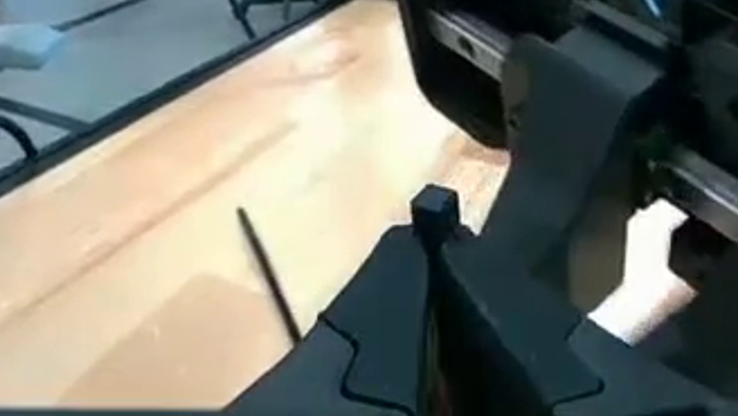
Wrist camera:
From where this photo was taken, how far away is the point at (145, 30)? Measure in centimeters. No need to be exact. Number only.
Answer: 259
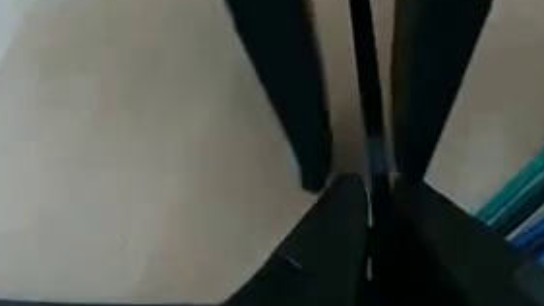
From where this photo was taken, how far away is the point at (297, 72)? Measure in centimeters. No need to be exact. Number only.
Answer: 11
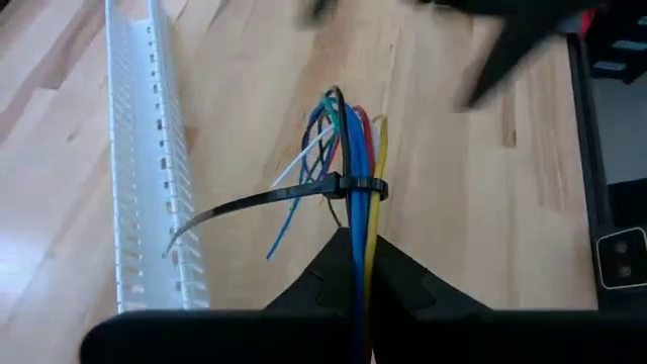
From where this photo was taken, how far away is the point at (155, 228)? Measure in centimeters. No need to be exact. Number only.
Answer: 31
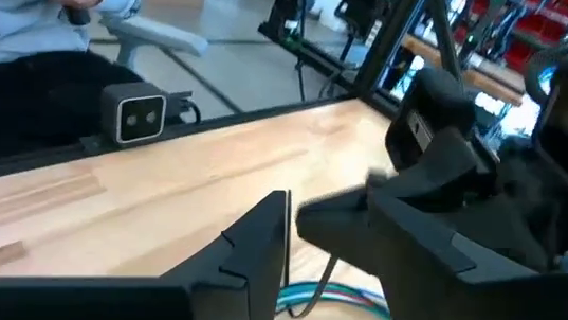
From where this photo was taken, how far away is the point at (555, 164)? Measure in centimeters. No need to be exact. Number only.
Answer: 13
